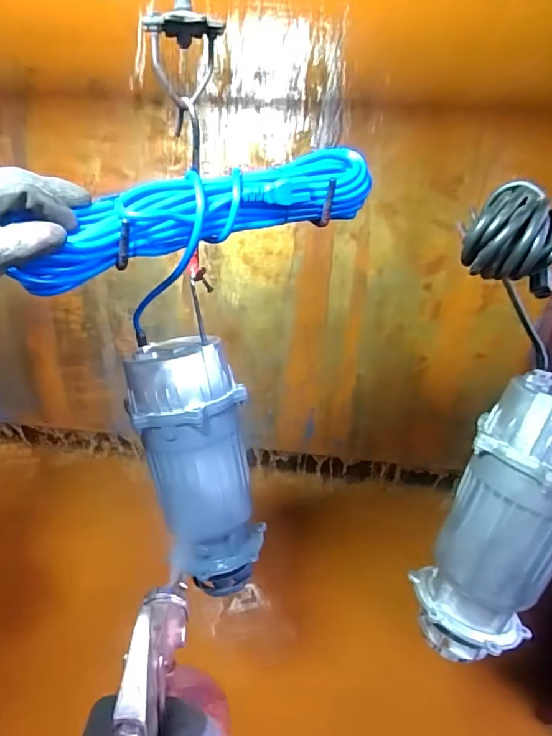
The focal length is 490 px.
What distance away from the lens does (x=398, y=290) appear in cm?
129.0

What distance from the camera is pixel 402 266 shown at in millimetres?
1271

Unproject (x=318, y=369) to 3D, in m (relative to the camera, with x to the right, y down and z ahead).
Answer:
(0.119, 0.008, 1.400)

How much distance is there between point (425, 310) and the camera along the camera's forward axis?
1.291m

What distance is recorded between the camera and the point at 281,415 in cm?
144.3

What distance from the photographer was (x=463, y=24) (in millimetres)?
1093

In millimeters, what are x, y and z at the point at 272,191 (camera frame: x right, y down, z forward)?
(-4, -166, 480)

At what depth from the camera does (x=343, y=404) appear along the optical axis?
1417 mm

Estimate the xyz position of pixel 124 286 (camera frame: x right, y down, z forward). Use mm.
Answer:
(-425, -227, 1377)

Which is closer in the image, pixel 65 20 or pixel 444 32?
pixel 444 32

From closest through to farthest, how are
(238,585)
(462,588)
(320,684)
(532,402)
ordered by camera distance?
(532,402)
(462,588)
(238,585)
(320,684)

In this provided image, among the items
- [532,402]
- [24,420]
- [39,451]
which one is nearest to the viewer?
[532,402]

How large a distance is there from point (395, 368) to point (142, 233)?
3.385ft

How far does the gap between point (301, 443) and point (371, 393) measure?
10.10 inches

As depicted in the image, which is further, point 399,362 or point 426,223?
point 399,362

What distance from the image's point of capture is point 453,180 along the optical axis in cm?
120.4

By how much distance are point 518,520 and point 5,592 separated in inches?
52.39

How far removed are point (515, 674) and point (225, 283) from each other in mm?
1163

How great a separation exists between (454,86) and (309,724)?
139.9 cm

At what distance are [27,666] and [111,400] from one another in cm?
74.4

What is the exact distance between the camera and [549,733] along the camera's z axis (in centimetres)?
101.8

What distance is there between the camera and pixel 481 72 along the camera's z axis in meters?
1.127

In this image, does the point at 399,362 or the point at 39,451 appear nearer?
the point at 399,362
